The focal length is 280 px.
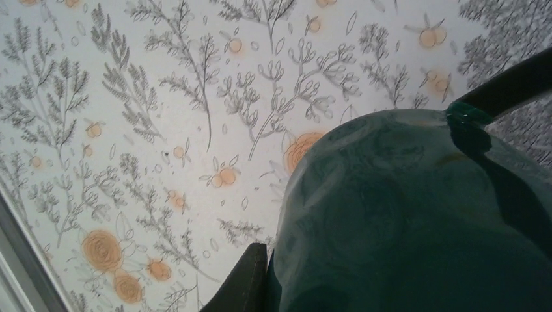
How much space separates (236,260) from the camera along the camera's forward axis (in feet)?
0.73

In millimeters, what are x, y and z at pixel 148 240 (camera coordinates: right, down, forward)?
(-108, 69, 235)

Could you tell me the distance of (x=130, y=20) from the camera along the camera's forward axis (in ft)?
0.67

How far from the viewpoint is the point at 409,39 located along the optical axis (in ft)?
0.57

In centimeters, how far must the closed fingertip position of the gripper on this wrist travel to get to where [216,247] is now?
14.3

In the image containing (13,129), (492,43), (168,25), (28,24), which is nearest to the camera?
(492,43)

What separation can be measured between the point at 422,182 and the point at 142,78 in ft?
0.69

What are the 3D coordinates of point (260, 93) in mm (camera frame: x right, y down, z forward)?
(-12, -46, 196)

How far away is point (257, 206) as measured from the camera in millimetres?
211

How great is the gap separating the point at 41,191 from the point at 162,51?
0.563ft

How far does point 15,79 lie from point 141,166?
0.13 m

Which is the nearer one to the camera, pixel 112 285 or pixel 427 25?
pixel 427 25

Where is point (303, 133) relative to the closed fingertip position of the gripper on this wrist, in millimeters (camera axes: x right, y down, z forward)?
(16, -51, 100)

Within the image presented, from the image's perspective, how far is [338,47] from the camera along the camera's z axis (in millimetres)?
181

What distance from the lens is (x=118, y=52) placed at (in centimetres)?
20.9

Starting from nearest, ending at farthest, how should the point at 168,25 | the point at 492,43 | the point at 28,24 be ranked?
the point at 492,43 → the point at 168,25 → the point at 28,24

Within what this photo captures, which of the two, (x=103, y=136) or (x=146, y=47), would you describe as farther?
(x=103, y=136)

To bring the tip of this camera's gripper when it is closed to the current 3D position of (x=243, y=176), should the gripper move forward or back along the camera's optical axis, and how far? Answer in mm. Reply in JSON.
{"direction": "forward", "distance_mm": 113}

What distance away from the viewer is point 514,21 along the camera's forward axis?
0.16 meters

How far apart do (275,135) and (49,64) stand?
192 millimetres

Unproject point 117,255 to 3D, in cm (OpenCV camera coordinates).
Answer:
(-14.0, 8.5, 24.3)

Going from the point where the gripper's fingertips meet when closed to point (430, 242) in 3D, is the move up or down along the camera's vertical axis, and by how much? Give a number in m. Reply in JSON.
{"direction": "up", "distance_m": 0.018}

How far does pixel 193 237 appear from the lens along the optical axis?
8.90 inches

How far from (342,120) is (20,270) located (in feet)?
1.08

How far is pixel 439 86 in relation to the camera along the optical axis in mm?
174

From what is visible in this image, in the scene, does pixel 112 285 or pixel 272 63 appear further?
pixel 112 285

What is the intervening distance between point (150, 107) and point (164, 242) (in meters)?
0.11
